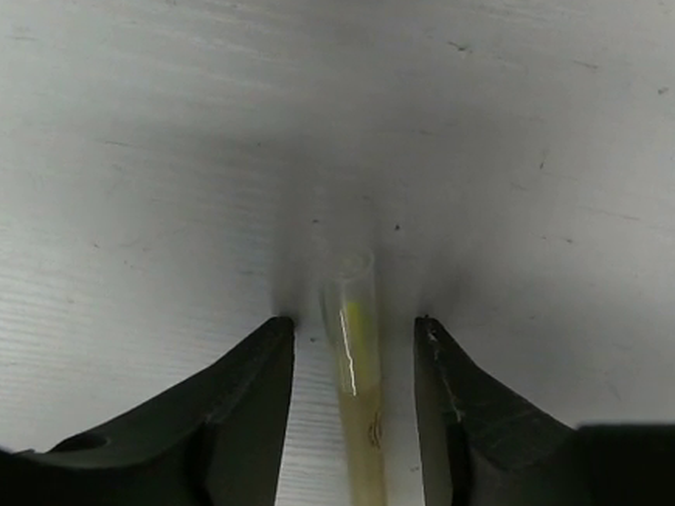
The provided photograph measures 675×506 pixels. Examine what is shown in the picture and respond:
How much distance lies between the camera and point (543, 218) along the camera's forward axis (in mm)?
126

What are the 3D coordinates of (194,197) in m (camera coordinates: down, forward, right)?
(-0.011, 0.127, -0.029)

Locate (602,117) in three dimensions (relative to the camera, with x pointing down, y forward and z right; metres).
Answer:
(-0.025, 0.111, 0.050)

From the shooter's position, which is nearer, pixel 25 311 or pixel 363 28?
pixel 363 28

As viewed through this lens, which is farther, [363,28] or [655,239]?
[655,239]

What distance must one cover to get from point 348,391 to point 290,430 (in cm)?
3.0

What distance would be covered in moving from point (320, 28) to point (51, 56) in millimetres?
48

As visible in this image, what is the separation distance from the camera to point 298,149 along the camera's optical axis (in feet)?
0.391

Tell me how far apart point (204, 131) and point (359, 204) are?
34mm

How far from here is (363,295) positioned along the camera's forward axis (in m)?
0.140

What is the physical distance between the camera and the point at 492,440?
72 millimetres

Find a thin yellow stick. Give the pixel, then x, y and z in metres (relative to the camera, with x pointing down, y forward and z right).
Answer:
(359, 408), at (0.041, 0.159, 0.006)

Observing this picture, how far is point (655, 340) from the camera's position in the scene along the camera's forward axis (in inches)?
5.76

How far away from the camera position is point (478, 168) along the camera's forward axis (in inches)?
4.69

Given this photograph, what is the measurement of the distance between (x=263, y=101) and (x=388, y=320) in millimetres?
61

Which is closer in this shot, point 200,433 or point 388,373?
point 200,433

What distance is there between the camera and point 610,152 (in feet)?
0.379

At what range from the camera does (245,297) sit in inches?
5.65
